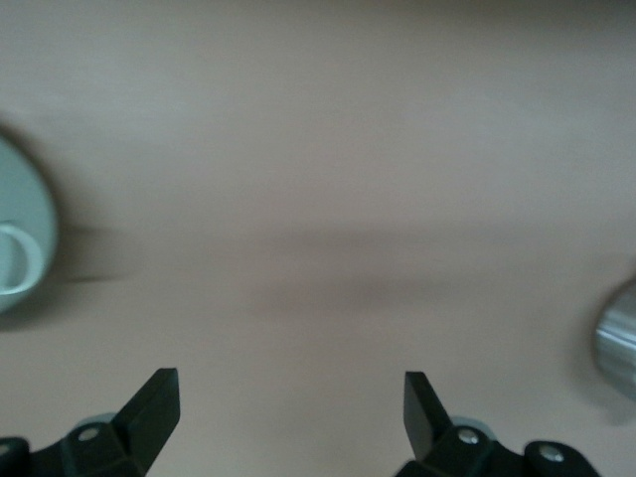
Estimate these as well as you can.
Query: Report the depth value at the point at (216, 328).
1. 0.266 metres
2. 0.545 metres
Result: 2. 0.545 metres
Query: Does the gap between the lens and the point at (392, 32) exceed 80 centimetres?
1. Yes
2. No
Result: 2. No
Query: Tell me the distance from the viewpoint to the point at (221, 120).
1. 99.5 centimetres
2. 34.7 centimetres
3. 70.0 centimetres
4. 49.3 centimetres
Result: 4. 49.3 centimetres
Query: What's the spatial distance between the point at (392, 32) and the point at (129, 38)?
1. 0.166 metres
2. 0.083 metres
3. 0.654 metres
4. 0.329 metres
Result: 4. 0.329 metres
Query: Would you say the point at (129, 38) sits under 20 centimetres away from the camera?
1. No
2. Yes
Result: 1. No
